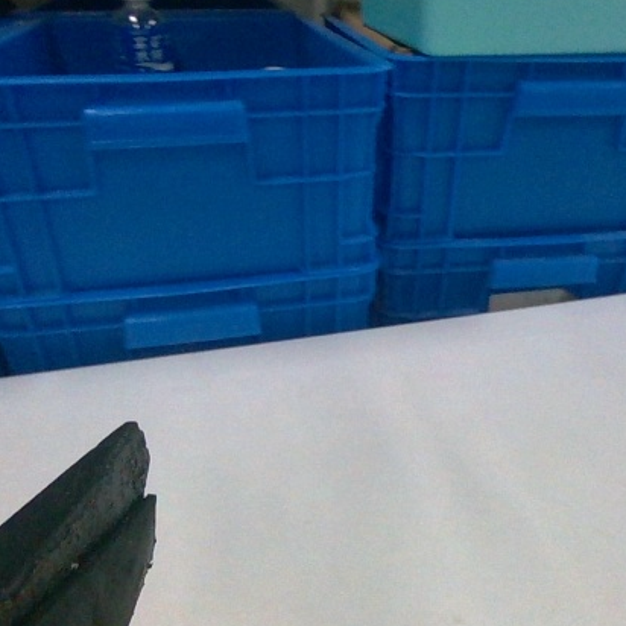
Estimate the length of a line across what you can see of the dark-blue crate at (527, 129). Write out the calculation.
Physical size ≈ 15.4 cm
Edges: (518, 235), (534, 56)
Size in the image = √((534 − 518)² + (235 − 56)²) = 180 px
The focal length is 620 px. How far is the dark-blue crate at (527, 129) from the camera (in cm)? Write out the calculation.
Distance from the camera = focal length × physical size ÷ size in the image = 620 × 15.4 ÷ 180 = 53.0 cm
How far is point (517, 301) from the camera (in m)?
0.60
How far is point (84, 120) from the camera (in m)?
0.39
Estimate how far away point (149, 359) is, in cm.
48.3
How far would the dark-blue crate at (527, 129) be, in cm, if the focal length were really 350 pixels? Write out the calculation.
Distance from the camera = focal length × physical size ÷ size in the image = 350 × 15.4 ÷ 180 = 29.9 cm
